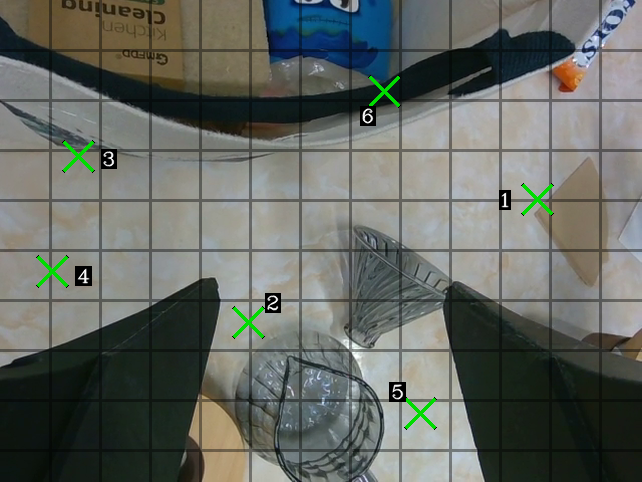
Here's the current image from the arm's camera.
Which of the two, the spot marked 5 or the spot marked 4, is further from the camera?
The spot marked 5
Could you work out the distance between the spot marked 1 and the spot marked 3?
46.3 centimetres
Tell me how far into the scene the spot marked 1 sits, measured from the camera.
44.9 centimetres
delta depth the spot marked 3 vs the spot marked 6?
13.7 centimetres
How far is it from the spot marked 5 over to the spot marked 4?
34.4 centimetres
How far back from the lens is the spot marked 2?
33.7 centimetres
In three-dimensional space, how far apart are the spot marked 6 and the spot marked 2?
23.4 centimetres
